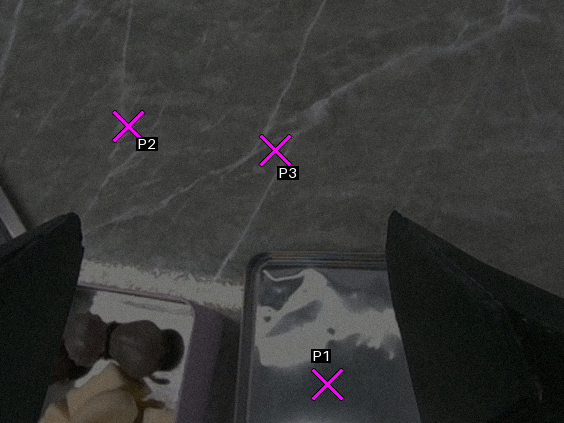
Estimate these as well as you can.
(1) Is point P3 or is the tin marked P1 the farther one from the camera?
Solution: Point P3.
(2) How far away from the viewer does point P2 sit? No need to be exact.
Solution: 38 cm.
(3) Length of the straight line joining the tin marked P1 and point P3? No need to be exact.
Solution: 14 cm.
